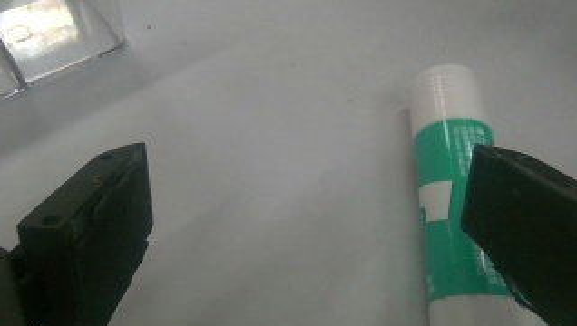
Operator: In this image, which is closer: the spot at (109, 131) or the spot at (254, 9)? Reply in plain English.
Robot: Closer: the spot at (109, 131)
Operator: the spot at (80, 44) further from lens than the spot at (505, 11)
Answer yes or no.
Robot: No.
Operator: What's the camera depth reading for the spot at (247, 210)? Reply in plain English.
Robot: Approximately 12.9 cm.
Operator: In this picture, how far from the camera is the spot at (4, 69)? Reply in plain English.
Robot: Estimated at 13.8 cm.
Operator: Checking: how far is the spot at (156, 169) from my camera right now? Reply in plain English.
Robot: The spot at (156, 169) sits about 13.1 cm away.
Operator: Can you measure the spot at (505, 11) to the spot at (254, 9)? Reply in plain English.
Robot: Just about 13.7 cm.
